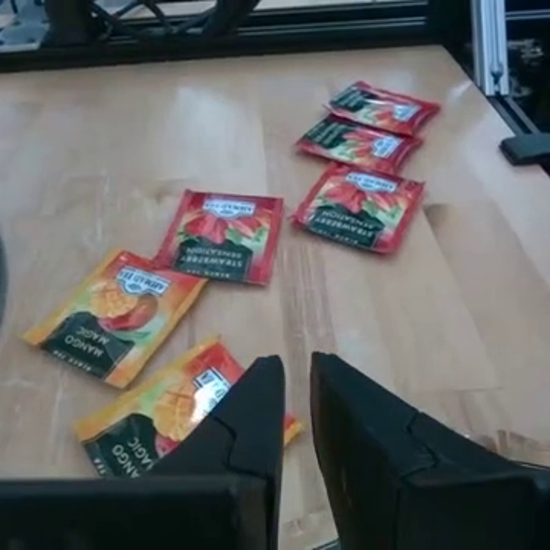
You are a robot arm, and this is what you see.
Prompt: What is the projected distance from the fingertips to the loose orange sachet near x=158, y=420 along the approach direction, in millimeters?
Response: 81

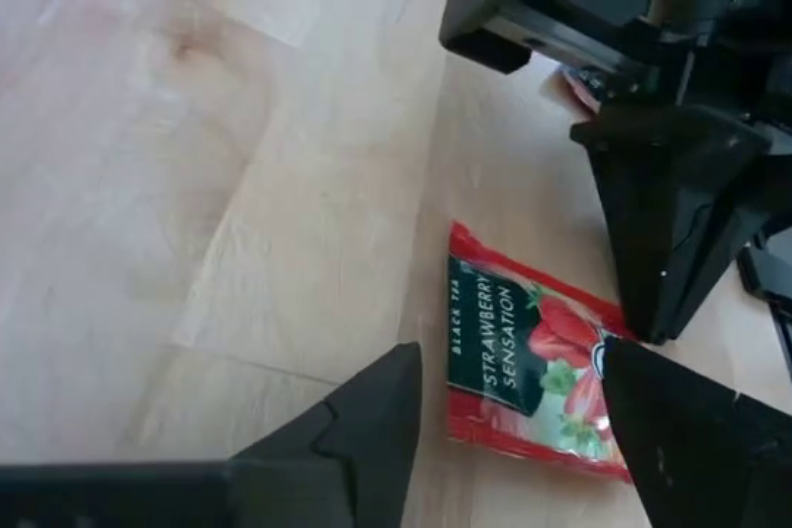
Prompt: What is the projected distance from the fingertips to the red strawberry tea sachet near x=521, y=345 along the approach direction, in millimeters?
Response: 9

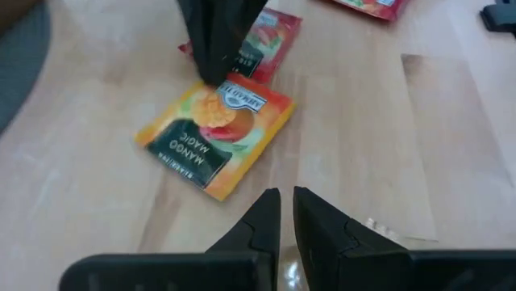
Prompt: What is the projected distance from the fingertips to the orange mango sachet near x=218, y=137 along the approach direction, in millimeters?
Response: 42

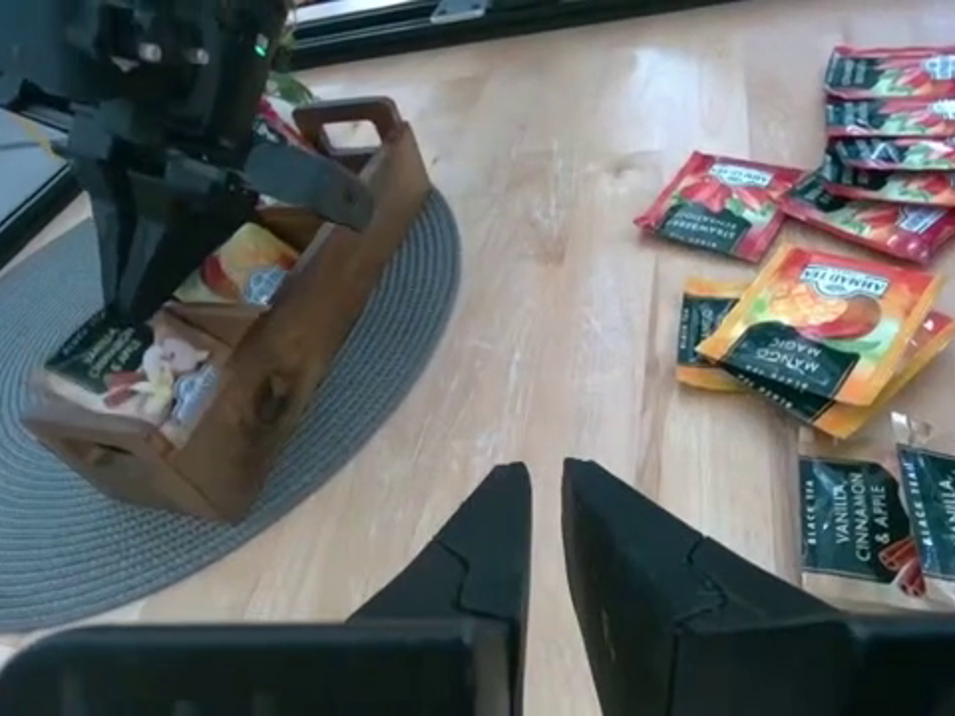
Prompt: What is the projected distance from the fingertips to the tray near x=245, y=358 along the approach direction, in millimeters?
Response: 161

